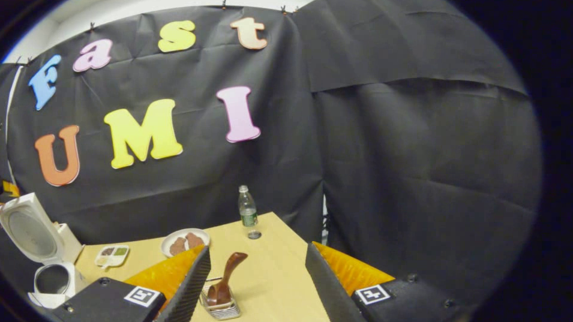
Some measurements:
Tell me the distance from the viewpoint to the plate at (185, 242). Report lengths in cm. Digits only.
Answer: 59.5
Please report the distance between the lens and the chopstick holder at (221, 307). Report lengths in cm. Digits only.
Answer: 26.5
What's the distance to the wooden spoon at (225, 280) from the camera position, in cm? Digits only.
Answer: 31.7
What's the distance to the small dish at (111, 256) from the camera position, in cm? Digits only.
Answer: 42.1
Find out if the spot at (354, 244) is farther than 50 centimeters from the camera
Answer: Yes.
